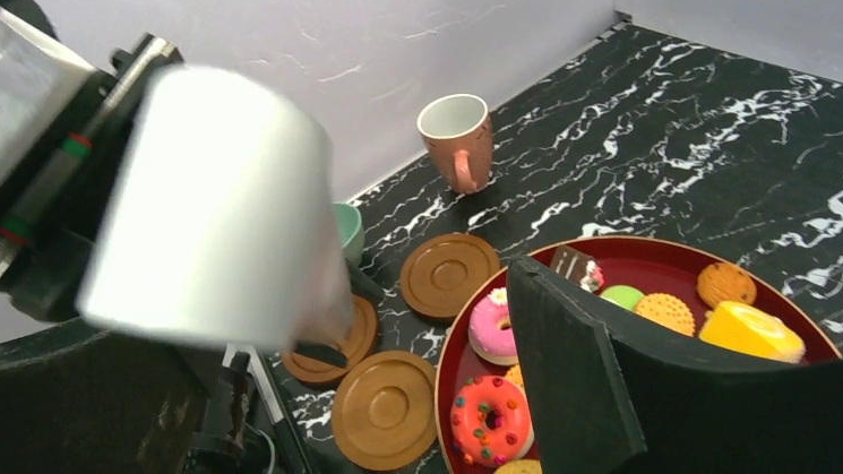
(1) To line the orange-red sprinkled donut @ x=492, y=433 up vertically with the brown cookie @ x=725, y=284 in the picture, must the orange-red sprinkled donut @ x=492, y=433 slide to the left?
Solution: no
(2) If we keep only the pixel columns to the left of the orange-red sprinkled donut @ x=492, y=433's center, is the brown cookie @ x=725, y=284's center kept?
Solution: no
